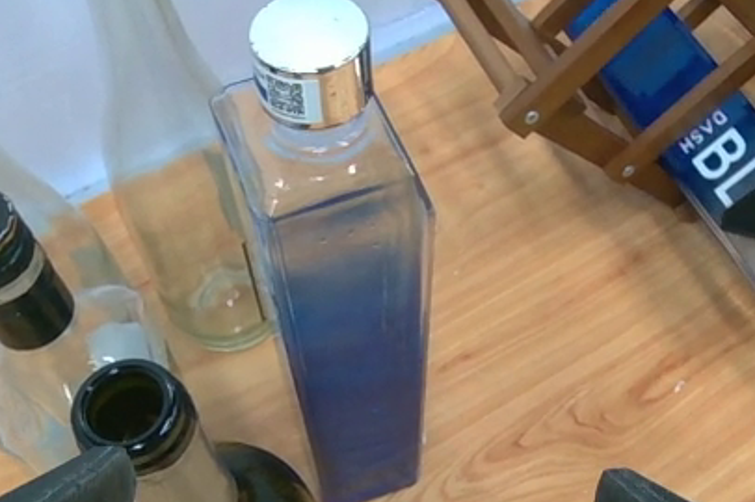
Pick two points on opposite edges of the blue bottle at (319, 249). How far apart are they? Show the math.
Physical span ≈ 6.0 cm
Edge pixels: (257, 267), (432, 219)
Apparent span = √((432 − 257)² + (267 − 219)²) = 181 px
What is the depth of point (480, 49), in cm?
43.0
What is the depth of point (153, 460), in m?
0.190
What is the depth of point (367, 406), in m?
0.367
